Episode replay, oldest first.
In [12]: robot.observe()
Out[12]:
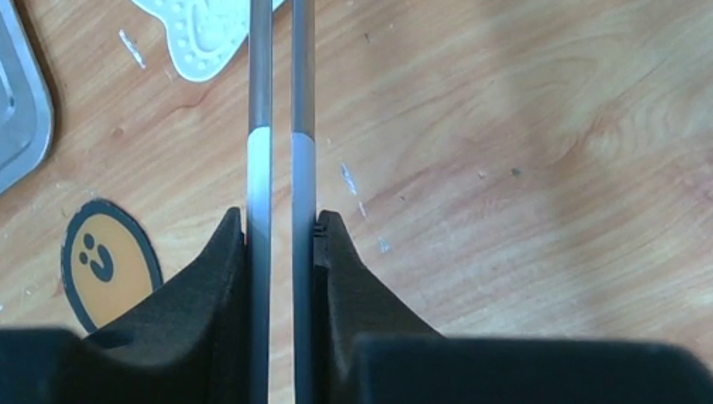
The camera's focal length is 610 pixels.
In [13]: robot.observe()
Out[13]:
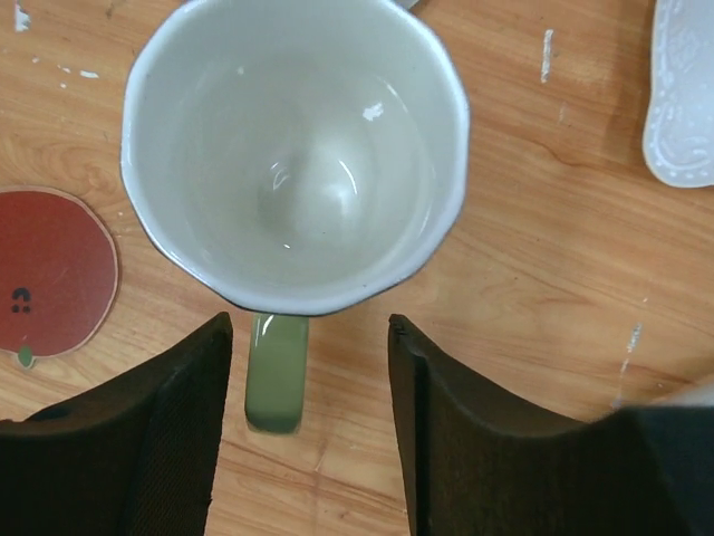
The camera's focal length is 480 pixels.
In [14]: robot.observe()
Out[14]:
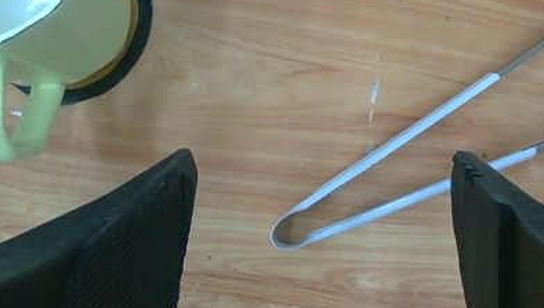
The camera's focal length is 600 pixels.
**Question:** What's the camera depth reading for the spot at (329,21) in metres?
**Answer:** 0.333 metres or so.

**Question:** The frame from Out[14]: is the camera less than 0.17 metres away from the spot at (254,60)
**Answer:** No

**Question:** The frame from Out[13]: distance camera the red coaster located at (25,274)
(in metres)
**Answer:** Around 0.216 metres.

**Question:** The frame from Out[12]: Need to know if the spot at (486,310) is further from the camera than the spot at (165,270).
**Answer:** No

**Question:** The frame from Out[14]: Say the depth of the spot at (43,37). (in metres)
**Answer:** Depth: 0.234 metres.

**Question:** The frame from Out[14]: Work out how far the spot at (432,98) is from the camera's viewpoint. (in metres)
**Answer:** Looks like 0.327 metres.

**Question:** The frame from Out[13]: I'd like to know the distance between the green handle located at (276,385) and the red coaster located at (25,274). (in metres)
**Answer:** roughly 0.167 metres

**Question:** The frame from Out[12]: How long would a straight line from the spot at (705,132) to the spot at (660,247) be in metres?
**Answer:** I get 0.042 metres.

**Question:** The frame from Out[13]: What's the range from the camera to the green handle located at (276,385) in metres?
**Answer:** Roughly 0.124 metres.

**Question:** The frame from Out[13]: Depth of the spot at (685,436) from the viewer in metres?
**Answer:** Maybe 0.035 metres.

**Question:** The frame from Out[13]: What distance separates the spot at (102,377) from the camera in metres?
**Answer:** 0.219 metres, roughly.

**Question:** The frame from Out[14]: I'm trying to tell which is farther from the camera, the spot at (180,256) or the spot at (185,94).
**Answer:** Looks like the spot at (185,94).

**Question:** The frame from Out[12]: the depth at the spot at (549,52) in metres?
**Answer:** It's 0.221 metres away.

